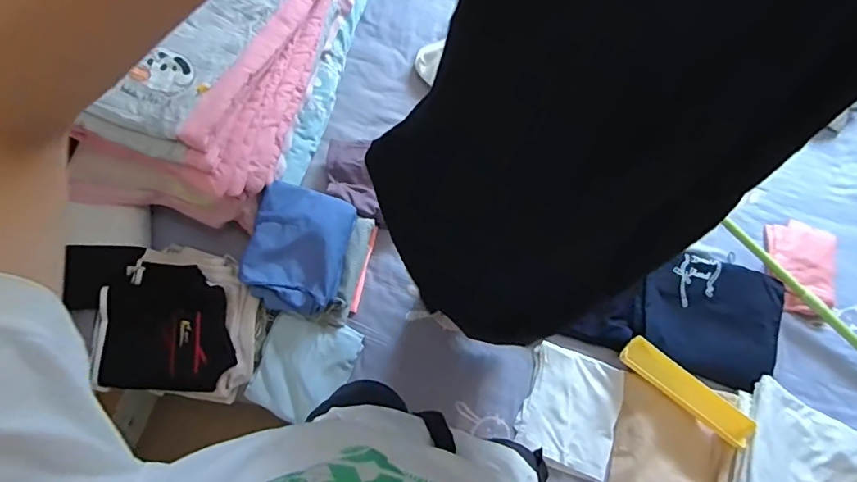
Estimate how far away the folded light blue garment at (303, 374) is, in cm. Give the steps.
Opposite edges: (329, 326), (288, 422)
Real span ≈ 20.7 cm
Span in the image = √((329 - 288)² + (422 - 326)²) = 104 px
Focal length ≈ 500 px
Distance from the camera = focal length · real span / span in the image = 500 · 20.7 / 104 = 99.5 cm
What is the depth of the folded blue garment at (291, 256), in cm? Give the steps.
Opposite edges: (314, 190), (276, 310)
Real span ≈ 24.9 cm
Span in the image = √((314 - 276)² + (310 - 190)²) = 126 px
Distance from the camera = focal length · real span / span in the image = 500 · 24.9 / 126 = 98.8 cm
